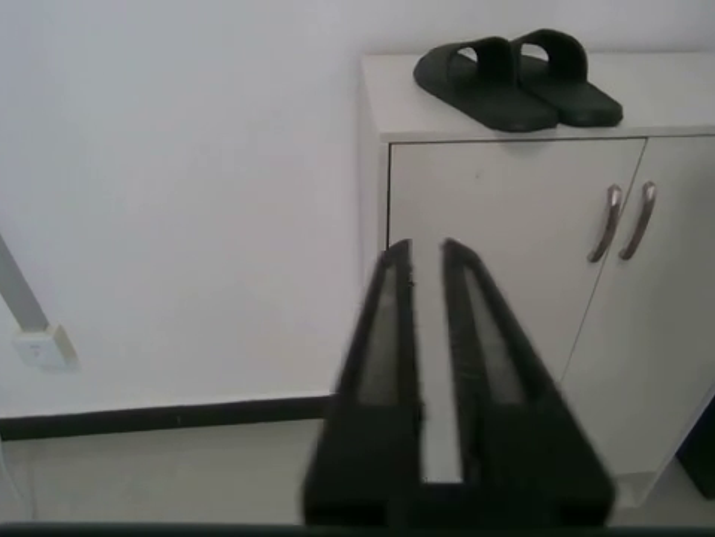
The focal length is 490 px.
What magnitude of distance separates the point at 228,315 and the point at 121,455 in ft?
1.419

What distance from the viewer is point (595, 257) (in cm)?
53.4

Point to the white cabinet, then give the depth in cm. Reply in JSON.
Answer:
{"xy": [499, 255], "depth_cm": 52.5}

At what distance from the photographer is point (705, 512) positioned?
99.5cm

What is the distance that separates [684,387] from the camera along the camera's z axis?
706 mm

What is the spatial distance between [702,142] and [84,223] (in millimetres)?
859

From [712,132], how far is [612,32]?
321mm

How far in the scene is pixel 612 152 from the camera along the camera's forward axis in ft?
1.508

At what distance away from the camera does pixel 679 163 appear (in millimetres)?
474

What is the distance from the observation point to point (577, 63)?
523mm

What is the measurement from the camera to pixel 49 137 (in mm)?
725

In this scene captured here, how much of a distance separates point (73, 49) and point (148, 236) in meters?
0.289

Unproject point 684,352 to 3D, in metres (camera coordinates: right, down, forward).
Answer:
(0.463, 0.119, 0.656)

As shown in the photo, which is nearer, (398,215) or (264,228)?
(398,215)

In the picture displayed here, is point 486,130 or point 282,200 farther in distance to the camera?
point 282,200

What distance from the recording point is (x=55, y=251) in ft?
2.729

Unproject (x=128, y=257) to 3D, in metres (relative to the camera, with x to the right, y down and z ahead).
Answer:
(-0.390, -0.019, 0.849)
